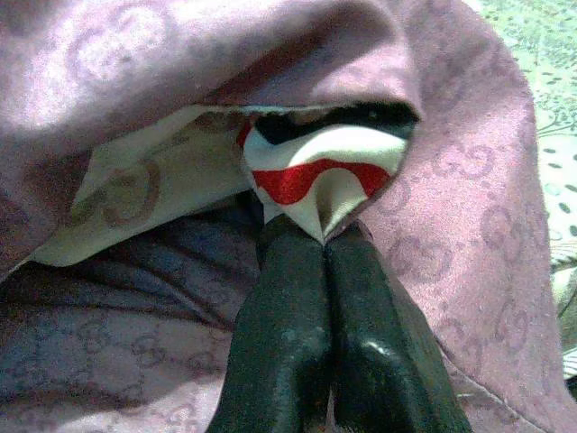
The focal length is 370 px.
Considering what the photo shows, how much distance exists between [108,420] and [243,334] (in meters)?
0.063

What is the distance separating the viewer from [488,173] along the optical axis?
10.1 centimetres

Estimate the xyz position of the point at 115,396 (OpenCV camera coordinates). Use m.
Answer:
(-0.047, 0.050, 0.101)

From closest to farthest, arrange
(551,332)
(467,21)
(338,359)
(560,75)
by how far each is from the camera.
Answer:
(338,359) < (467,21) < (551,332) < (560,75)

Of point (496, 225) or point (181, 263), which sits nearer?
point (496, 225)

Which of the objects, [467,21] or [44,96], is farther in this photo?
[467,21]

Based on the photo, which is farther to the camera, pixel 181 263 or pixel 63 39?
pixel 181 263

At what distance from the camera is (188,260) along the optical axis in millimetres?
131

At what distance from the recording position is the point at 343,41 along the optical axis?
0.205 ft

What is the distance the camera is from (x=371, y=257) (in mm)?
72

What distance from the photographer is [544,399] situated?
4.39 inches

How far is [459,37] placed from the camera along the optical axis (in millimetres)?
101

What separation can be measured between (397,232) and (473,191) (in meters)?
0.024

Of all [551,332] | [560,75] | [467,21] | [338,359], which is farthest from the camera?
[560,75]

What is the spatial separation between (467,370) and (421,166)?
56mm

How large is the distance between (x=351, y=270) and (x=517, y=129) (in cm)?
7.7

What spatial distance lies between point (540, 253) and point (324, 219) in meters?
0.084

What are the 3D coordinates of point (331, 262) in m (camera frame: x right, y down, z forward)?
(0.009, 0.009, 0.072)

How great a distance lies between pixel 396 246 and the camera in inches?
4.30

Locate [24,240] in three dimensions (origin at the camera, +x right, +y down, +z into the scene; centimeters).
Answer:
(-6.2, 0.6, 8.7)

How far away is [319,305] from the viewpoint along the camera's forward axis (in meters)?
0.062

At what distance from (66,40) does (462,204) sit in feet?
0.327

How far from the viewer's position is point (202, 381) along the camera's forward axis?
104mm
